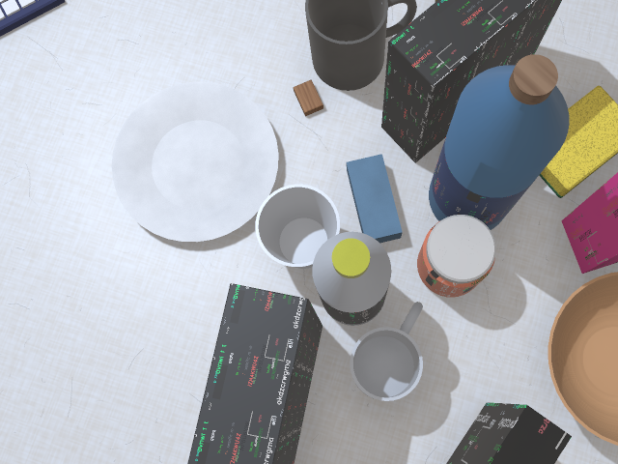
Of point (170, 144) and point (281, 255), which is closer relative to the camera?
point (281, 255)

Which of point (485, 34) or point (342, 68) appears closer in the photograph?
point (485, 34)

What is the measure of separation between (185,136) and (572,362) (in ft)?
1.56

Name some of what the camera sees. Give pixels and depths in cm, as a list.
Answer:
- cup (295, 224): 80.0 cm
- block (374, 198): 77.3 cm
- jar (456, 255): 68.7 cm

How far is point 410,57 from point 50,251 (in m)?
0.45

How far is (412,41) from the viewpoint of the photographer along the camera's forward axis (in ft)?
2.03

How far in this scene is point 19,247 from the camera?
0.82 meters

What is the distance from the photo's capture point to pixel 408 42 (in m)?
0.62

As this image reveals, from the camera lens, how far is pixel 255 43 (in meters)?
0.85

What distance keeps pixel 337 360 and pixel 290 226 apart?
15.0 centimetres

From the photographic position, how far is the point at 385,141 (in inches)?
32.18

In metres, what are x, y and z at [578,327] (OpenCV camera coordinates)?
(0.276, 0.097, 0.750)

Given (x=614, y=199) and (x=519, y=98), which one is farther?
(x=614, y=199)

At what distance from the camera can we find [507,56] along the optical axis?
71.0 cm

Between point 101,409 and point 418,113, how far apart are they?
43.9cm

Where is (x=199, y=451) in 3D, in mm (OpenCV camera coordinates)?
(-79, 159, 542)

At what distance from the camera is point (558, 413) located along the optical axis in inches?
29.27

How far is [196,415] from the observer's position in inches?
30.23
